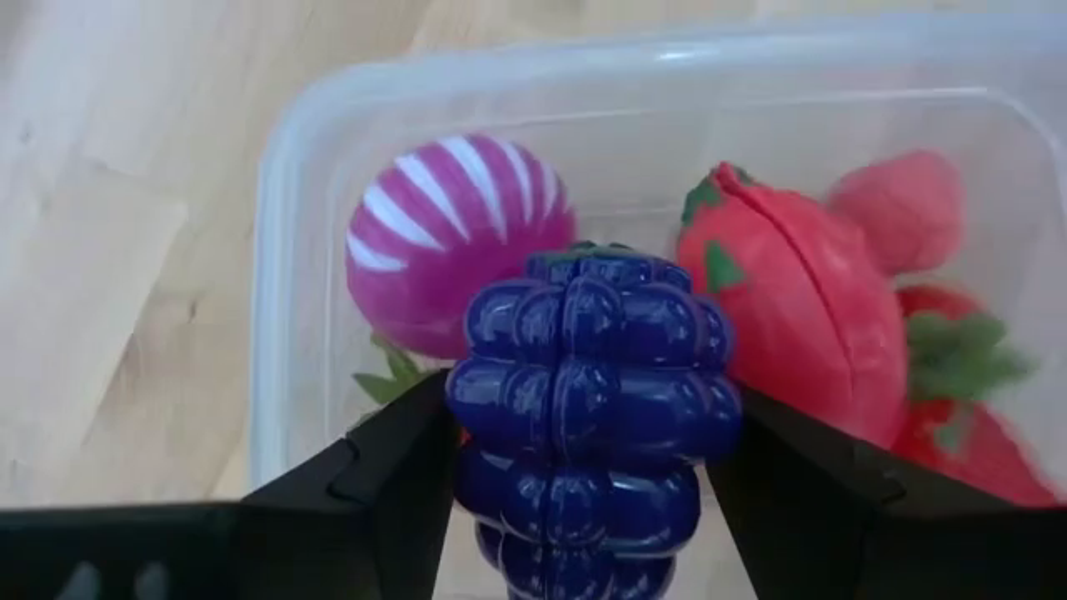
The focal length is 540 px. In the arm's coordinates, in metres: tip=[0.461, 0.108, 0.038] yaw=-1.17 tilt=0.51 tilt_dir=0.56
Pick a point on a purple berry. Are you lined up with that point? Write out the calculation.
Purple berry: pixel (587, 415)
Spot straight below the gripper: (587, 399)
Offset right in the picture ~ 0.001 m
Offset up in the picture ~ -0.001 m
Picture right, in the arm's axes = (cos(yaw), sin(yaw)) = (cos(-1.17), sin(-1.17)) = (0.390, -0.921)
Picture up, in the arm's axes = (-sin(yaw), cos(yaw)) = (0.921, 0.390)
Move = offset right * picture right + offset up * picture up = 0.001 * (0.390, -0.921) + (-0.001) * (0.921, 0.390) = (-0.001, -0.001) m
Target = tip + move = (0.461, 0.108) + (-0.001, -0.001) = (0.460, 0.107) m
Distance to move = sqrt((-0.001)**2 + (-0.001)**2) = 0.001 m
Lined up (within 0.02 m)? 0.001 < 0.02, so yes
